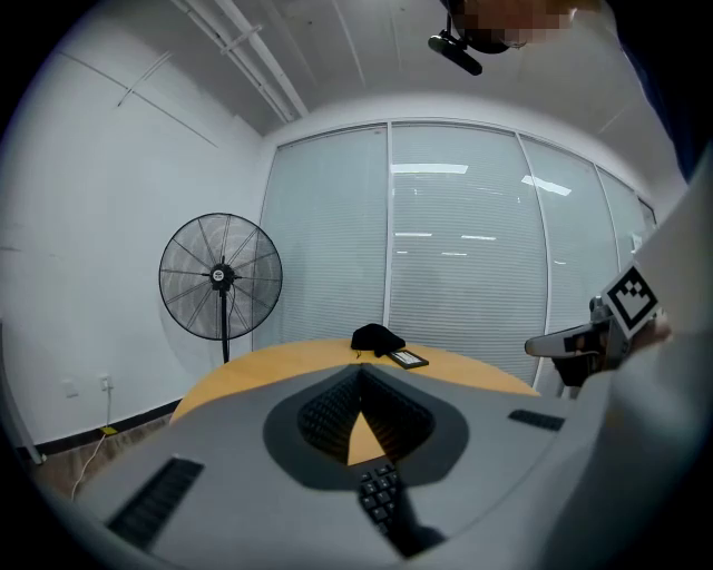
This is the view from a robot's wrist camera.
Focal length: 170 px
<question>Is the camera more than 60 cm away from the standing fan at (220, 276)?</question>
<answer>Yes</answer>
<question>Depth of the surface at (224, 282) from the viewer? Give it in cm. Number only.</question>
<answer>85.3</answer>
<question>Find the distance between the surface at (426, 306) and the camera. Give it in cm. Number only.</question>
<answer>93.5</answer>
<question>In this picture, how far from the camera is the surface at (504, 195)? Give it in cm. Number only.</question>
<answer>82.9</answer>
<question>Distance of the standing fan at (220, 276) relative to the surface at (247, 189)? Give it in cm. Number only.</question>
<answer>92.3</answer>
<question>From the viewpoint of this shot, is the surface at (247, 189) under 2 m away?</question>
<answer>Yes</answer>
